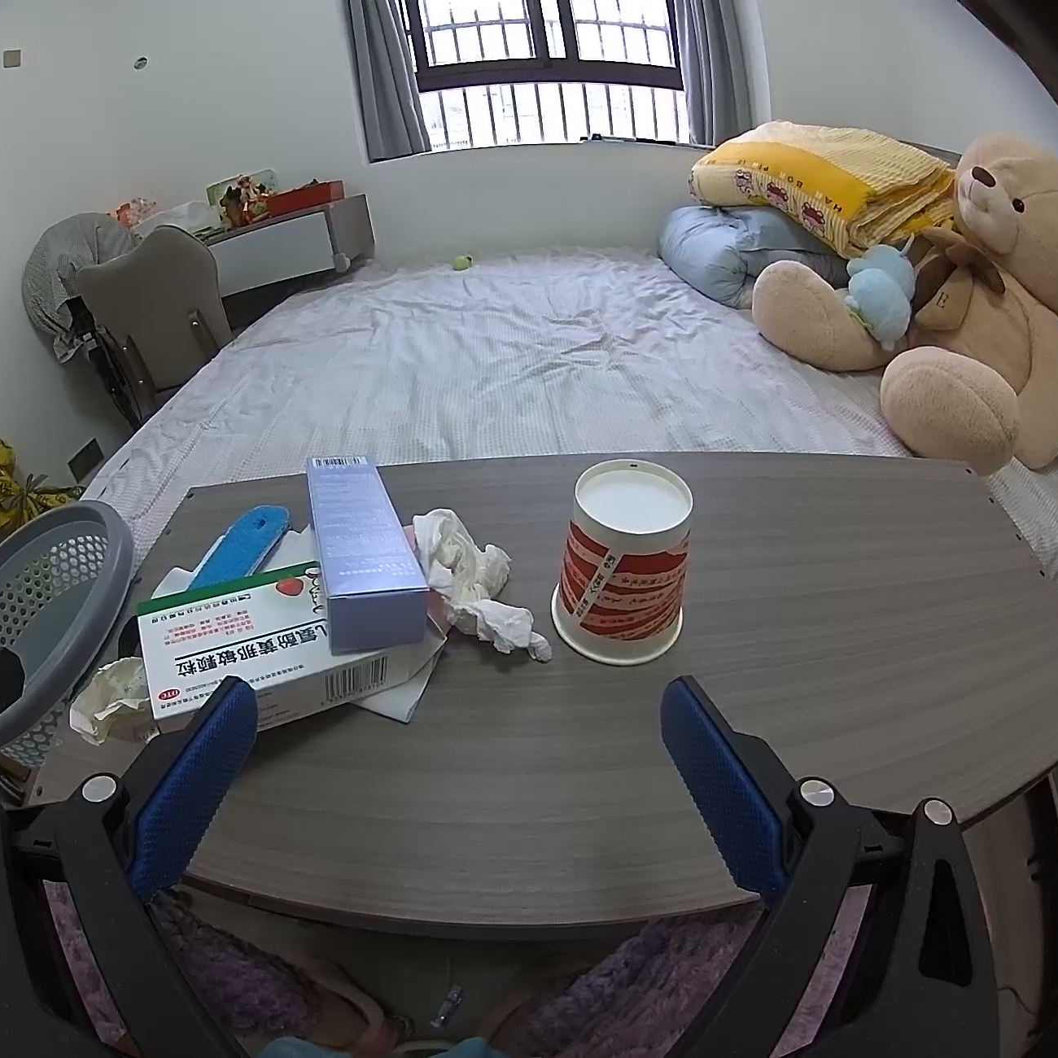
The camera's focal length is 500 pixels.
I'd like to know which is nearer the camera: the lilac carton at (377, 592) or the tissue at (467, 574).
the lilac carton
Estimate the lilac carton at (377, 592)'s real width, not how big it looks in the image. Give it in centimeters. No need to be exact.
4 cm
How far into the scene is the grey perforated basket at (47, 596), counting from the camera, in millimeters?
418 mm
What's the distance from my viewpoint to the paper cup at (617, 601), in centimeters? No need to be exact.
22 cm
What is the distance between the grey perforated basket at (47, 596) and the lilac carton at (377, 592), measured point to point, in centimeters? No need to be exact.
48 cm
